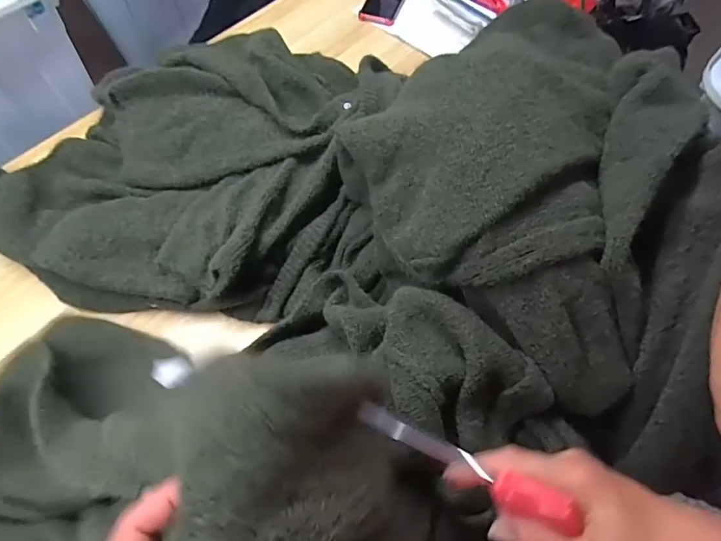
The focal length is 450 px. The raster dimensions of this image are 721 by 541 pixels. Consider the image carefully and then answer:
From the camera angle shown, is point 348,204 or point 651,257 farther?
point 348,204

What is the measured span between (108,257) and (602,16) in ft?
3.306

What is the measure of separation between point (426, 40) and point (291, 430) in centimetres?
90.8

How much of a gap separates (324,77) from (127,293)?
464 mm

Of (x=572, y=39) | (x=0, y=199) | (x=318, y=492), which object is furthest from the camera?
(x=0, y=199)

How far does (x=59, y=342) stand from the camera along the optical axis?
582 mm

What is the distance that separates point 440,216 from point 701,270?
0.294 meters

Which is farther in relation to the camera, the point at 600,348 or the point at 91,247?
the point at 91,247

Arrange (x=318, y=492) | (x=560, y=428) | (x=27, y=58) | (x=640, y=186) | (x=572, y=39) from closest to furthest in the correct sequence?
(x=318, y=492)
(x=640, y=186)
(x=560, y=428)
(x=572, y=39)
(x=27, y=58)

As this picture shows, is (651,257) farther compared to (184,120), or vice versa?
(184,120)

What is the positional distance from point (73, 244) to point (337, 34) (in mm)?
638

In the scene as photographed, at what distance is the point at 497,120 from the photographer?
475 mm

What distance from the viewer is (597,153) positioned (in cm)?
51.2

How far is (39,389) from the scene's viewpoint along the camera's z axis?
522mm

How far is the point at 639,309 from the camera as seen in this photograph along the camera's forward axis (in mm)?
471

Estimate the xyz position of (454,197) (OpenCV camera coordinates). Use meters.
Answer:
(0.100, -0.077, 0.473)

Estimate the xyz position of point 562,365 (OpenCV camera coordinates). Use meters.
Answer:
(0.217, 0.102, 0.475)

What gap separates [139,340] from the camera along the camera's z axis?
0.609m

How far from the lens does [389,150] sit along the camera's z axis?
0.537 metres

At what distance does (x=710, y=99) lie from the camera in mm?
815

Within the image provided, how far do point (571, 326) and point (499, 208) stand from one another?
147 millimetres

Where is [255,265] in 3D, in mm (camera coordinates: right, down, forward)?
(-143, -7, 619)

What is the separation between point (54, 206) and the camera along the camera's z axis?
2.359 feet
